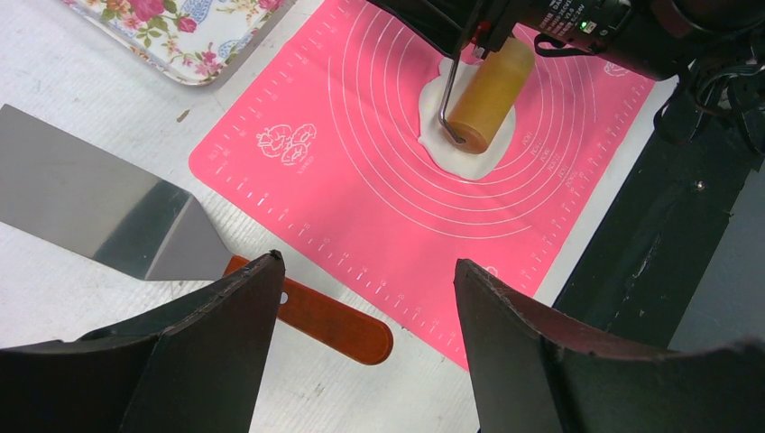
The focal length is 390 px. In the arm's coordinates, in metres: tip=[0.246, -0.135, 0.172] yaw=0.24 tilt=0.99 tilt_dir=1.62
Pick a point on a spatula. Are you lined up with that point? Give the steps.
Spatula: at (83, 200)
Where the gripper would land if lowered vertically: (320, 258)
Error right in the image ≈ -0.166 m
Error up in the image ≈ 0.041 m
Image right, in the arm's axes = (cos(yaw), sin(yaw)) = (cos(0.24), sin(0.24)) = (0.971, 0.238)
Image up, in the arm's axes = (-sin(yaw), cos(yaw)) = (-0.238, 0.971)
Move = error right × image right + error up × image up = -0.166 × (0.971, 0.238) + 0.041 × (-0.238, 0.971) = (-0.171, 0.000) m
New position = tip + move = (0.246, -0.135) + (-0.171, 0.000) = (0.075, -0.135) m
Distance to move = √((-0.171)² + 0.000²) = 0.171 m
Lined up (within 0.02 m)? 0.171 ≥ 0.02, so no
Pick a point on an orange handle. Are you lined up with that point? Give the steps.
Orange handle: at (336, 324)
Where the gripper would land if lowered vertically: (320, 258)
Error right in the image ≈ 0.000 m
Error up in the image ≈ -0.036 m
Image right, in the arm's axes = (cos(yaw), sin(yaw)) = (cos(0.24), sin(0.24)) = (0.971, 0.238)
Image up, in the arm's axes = (-sin(yaw), cos(yaw)) = (-0.238, 0.971)
Move = error right × image right + error up × image up = 0.000 × (0.971, 0.238) + (-0.036) × (-0.238, 0.971) = (0.009, -0.035) m
New position = tip + move = (0.246, -0.135) + (0.009, -0.035) = (0.255, -0.170) m
Distance to move = √(0.009² + (-0.035)²) = 0.036 m
Lined up (within 0.02 m)? 0.036 ≥ 0.02, so no
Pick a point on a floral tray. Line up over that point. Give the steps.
Floral tray: at (187, 35)
Where the gripper would land if lowered vertically: (320, 258)
Error right in the image ≈ -0.103 m
Error up in the image ≈ 0.167 m
Image right, in the arm's axes = (cos(yaw), sin(yaw)) = (cos(0.24), sin(0.24)) = (0.971, 0.238)
Image up, in the arm's axes = (-sin(yaw), cos(yaw)) = (-0.238, 0.971)
Move = error right × image right + error up × image up = -0.103 × (0.971, 0.238) + 0.167 × (-0.238, 0.971) = (-0.140, 0.138) m
New position = tip + move = (0.246, -0.135) + (-0.140, 0.138) = (0.106, 0.003) m
Distance to move = √((-0.140)² + 0.138²) = 0.197 m
Lined up before moving (within 0.02 m)? 0.197 ≥ 0.02, so no
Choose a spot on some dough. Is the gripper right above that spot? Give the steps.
Dough: at (468, 166)
Where the gripper would land if lowered vertically: (320, 258)
Error right in the image ≈ 0.128 m
Error up in the image ≈ 0.081 m
Image right, in the arm's axes = (cos(yaw), sin(yaw)) = (cos(0.24), sin(0.24)) = (0.971, 0.238)
Image up, in the arm's axes = (-sin(yaw), cos(yaw)) = (-0.238, 0.971)
Move = error right × image right + error up × image up = 0.128 × (0.971, 0.238) + 0.081 × (-0.238, 0.971) = (0.105, 0.109) m
New position = tip + move = (0.246, -0.135) + (0.105, 0.109) = (0.351, -0.026) m
Distance to move = √(0.105² + 0.109²) = 0.151 m
Lined up (within 0.02 m)? 0.151 ≥ 0.02, so no
